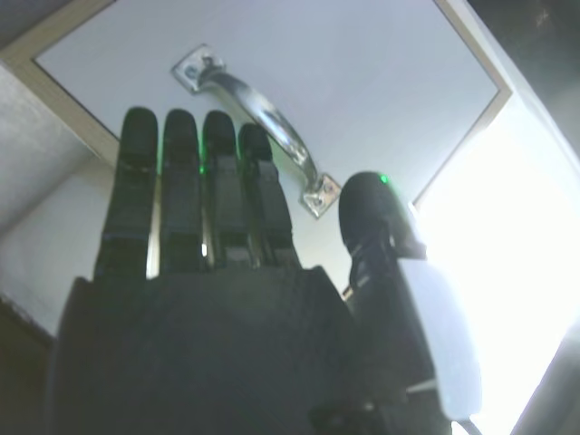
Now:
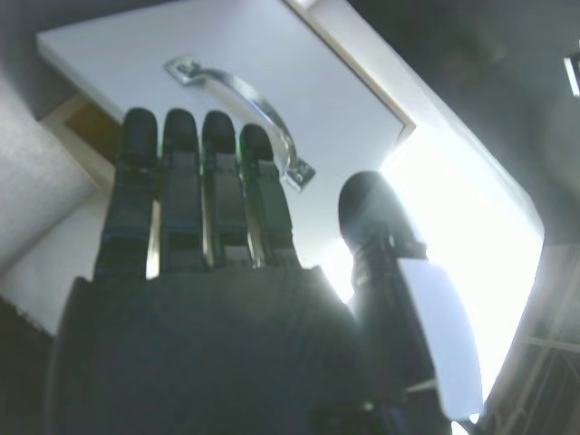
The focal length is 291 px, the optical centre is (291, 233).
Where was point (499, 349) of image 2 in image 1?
[541, 359]
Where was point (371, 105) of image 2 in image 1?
[457, 62]
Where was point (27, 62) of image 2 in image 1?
out of view
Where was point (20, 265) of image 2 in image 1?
[3, 243]
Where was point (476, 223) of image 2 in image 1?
[534, 217]
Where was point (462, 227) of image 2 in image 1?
[519, 220]
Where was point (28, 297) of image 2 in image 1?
[14, 282]
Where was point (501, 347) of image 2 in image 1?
[543, 357]
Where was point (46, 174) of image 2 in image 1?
[22, 134]
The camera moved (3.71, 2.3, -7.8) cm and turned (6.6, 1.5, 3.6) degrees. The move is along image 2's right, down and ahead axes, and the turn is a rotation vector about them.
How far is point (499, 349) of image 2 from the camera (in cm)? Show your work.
Same point in image 1: (541, 359)
Lens distortion: too large to triangulate
Estimated depth ≈ 55.1 cm
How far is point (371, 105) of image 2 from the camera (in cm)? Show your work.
Same point in image 1: (457, 62)
Lens distortion: too large to triangulate
Estimated depth ≈ 35.1 cm
